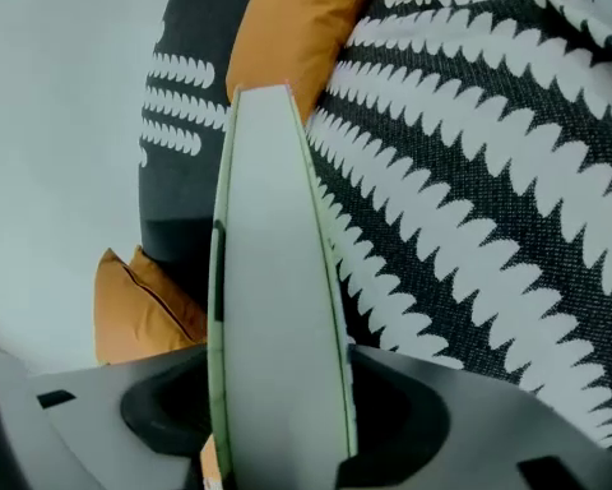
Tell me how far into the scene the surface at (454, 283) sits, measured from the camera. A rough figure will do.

around 10 centimeters

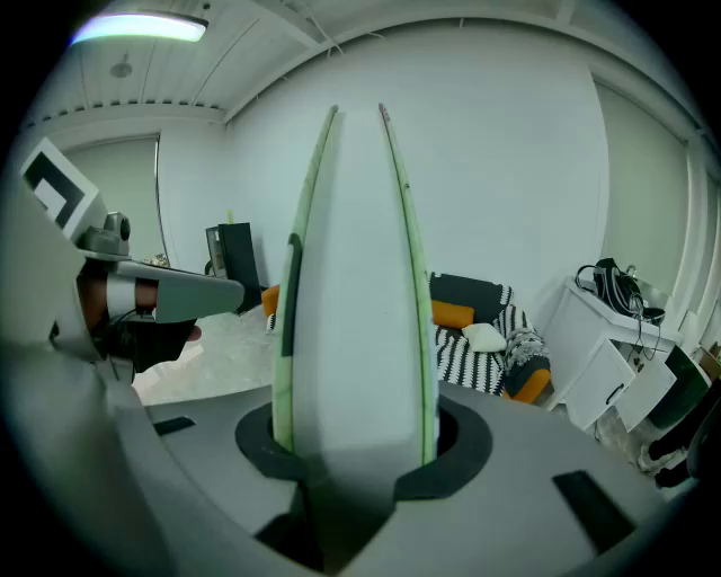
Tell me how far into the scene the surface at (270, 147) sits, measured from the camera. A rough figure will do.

around 139 centimeters

